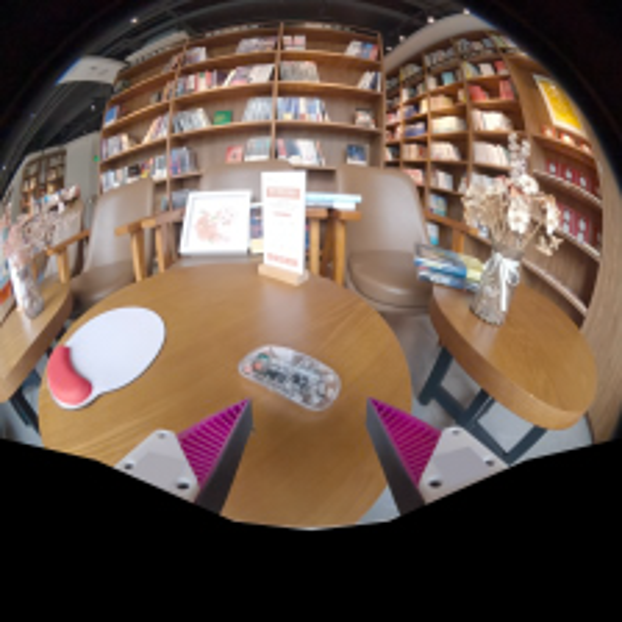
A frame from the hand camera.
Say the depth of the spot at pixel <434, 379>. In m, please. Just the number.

0.748

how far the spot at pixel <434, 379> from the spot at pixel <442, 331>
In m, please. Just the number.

0.431

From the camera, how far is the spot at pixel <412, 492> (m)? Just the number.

0.064

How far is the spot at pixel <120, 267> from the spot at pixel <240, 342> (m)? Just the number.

0.961

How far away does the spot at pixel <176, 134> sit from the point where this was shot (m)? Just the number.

1.338

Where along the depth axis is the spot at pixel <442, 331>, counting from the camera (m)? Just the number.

0.411

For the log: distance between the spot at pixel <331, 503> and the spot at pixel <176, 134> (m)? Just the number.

2.281

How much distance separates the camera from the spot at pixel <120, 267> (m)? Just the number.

0.839

